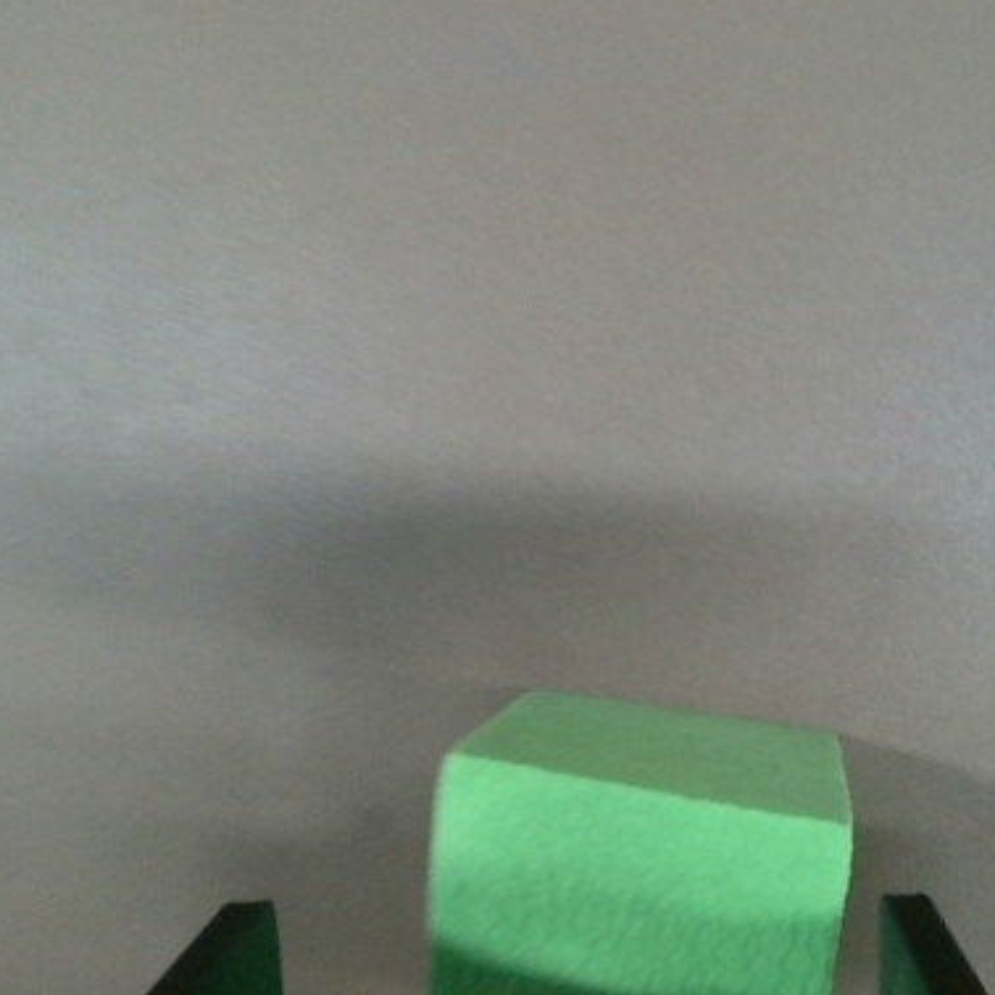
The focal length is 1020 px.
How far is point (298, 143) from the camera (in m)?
0.210
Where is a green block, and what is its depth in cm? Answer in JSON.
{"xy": [638, 862], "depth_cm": 14.3}
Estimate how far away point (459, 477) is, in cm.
20.6
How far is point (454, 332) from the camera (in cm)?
20.6
